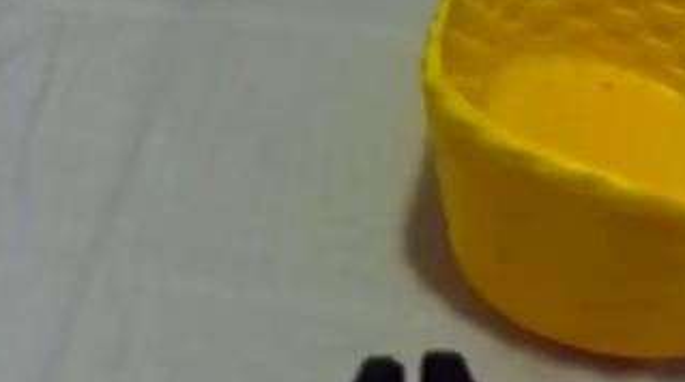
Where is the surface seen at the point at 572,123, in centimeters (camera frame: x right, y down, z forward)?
(11.1, -3.3, 39.5)

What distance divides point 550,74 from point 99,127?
0.739 feet

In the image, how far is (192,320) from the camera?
304 millimetres

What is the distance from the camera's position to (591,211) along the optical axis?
0.231 m

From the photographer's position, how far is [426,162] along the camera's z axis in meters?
0.370

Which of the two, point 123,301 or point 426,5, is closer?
point 123,301

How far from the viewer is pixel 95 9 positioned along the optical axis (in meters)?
0.434

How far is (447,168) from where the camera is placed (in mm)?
273

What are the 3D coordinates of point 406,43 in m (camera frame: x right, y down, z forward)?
(0.033, -0.076, 0.428)

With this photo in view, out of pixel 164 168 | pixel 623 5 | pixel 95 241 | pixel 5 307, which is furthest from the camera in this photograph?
pixel 623 5

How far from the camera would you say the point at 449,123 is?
0.820 ft

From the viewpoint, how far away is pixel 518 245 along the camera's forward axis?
0.262m

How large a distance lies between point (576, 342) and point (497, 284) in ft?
0.122

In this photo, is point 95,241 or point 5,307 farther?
point 95,241

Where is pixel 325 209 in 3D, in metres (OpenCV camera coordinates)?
(-0.007, 0.008, 0.347)

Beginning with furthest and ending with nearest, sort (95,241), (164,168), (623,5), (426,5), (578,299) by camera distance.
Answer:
(426,5), (623,5), (164,168), (95,241), (578,299)

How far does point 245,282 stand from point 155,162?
0.077 metres

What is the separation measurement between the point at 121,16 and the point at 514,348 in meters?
0.269

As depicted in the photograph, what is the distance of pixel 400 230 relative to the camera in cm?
34.1

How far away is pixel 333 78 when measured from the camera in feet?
1.327

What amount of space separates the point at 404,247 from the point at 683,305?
0.384ft

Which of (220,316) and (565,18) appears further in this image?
(565,18)

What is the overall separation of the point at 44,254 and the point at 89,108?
0.086 metres
